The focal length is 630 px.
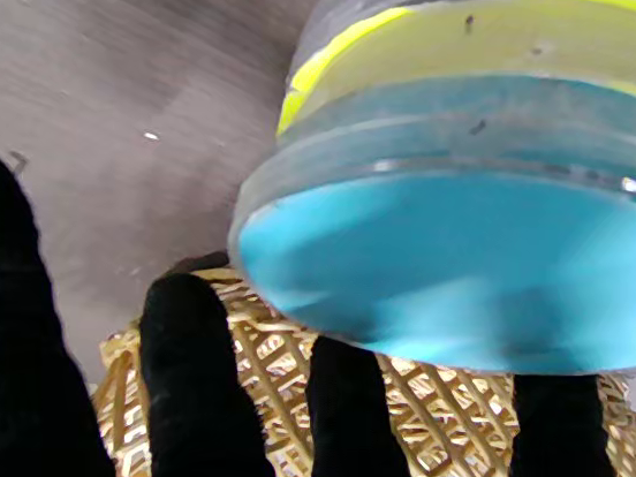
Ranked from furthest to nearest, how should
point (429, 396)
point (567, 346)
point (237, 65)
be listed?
point (429, 396), point (237, 65), point (567, 346)

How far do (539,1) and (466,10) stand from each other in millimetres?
11

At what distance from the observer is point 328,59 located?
0.106m

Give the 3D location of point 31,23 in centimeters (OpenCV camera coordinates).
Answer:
(-6.1, -4.6, 13.8)

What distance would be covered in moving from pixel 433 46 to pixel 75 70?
0.319 ft

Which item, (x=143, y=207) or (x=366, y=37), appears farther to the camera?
(x=143, y=207)

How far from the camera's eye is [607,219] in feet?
0.262

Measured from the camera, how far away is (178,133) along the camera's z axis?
170mm

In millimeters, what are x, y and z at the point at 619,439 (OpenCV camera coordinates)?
(133, 89, 271)

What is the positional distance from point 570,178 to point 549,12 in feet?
0.092

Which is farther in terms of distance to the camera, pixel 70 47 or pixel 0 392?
pixel 70 47

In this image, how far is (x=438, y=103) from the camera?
0.082 meters

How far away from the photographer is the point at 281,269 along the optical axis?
0.108 meters

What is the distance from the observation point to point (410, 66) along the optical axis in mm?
88

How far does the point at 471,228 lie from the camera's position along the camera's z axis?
0.088m

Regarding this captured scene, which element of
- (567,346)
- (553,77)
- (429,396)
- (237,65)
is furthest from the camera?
(429,396)

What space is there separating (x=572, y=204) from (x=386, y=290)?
4.0 centimetres

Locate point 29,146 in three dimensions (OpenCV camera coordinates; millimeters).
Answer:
(-83, -27, 186)

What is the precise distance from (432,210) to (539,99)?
2.0cm

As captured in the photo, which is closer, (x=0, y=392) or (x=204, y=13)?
(x=0, y=392)

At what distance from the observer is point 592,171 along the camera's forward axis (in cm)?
7.6

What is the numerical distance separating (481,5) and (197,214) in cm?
14.2

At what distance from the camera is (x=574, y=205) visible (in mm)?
79
